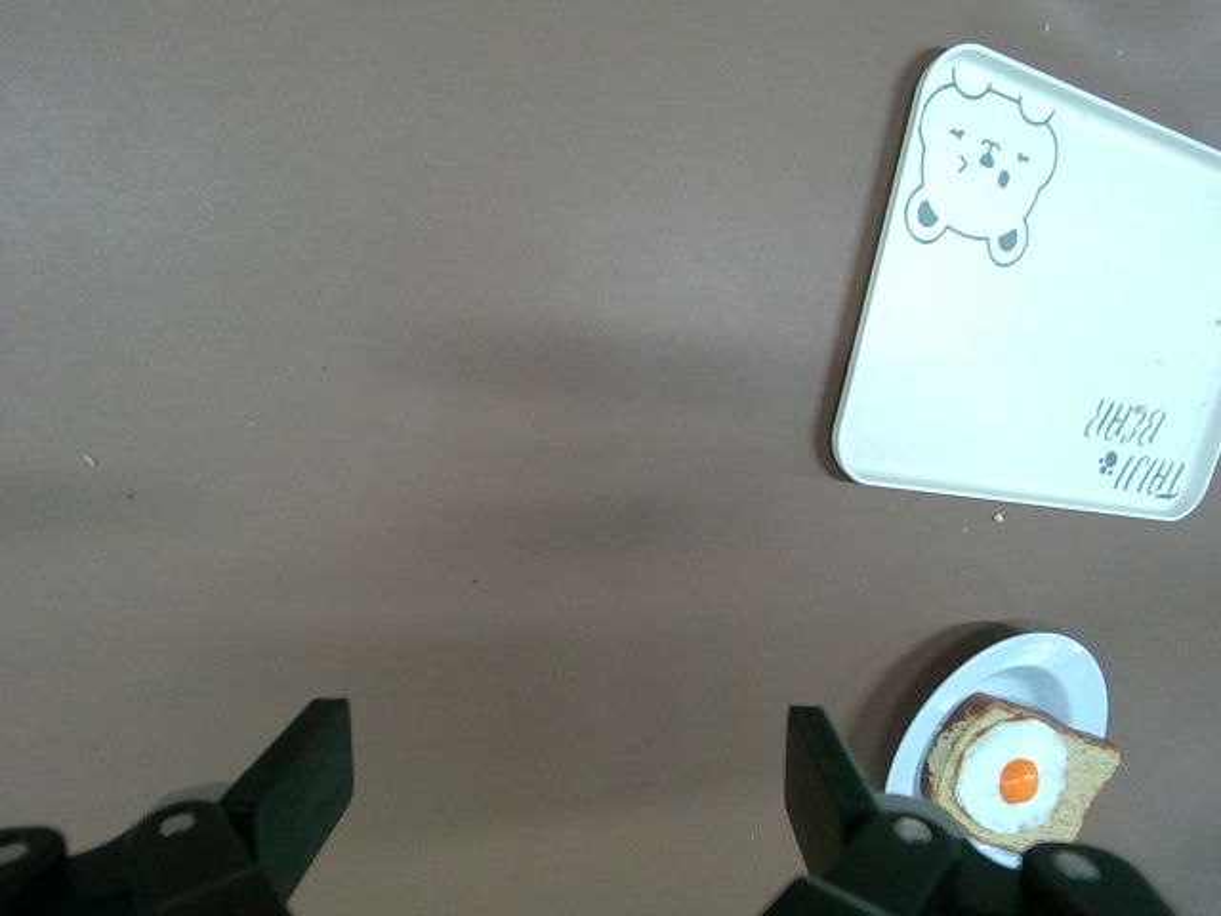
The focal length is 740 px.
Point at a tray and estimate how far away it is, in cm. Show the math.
Location: (1036, 357)
Opposite edges: (1012, 501), (1108, 104)
Apparent span = √((1108 - 1012)² + (501 - 104)²) = 408 px
True span ≈ 26.9 cm
Depth = focal length · true span / apparent span = 740 · 26.9 / 408 = 48.8 cm
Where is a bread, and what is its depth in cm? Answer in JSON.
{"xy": [973, 724], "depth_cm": 55.3}
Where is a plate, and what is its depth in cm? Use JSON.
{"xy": [1044, 672], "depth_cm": 55.9}
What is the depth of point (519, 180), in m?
0.367
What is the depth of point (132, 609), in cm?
35.2
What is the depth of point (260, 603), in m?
0.372
